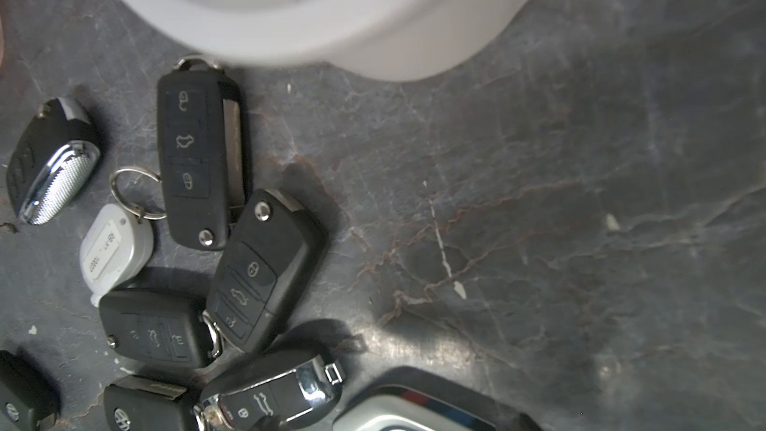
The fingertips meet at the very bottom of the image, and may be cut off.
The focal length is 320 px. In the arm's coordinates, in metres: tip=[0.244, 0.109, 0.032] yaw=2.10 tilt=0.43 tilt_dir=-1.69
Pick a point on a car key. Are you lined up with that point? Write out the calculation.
Car key: pixel (199, 127)
Going straight down, the gripper lands at: (422, 370)
Gap right in the image: about -0.081 m
Gap up in the image: about 0.083 m
Image right, in the arm's axes = (cos(yaw), sin(yaw)) = (cos(2.10), sin(2.10)) = (-0.505, 0.863)
Image up, in the arm's axes = (-sin(yaw), cos(yaw)) = (-0.863, -0.505)
Move = gap right * image right + gap up * image up = -0.081 * (-0.505, 0.863) + 0.083 * (-0.863, -0.505) = (-0.031, -0.112) m
Target = tip + move = (0.244, 0.109) + (-0.031, -0.112) = (0.213, -0.003) m
Length of the move = sqrt((-0.031)^2 + (-0.112)^2) = 0.116 m
Lined up (within 0.02 m)? 0.116 >= 0.02, so no
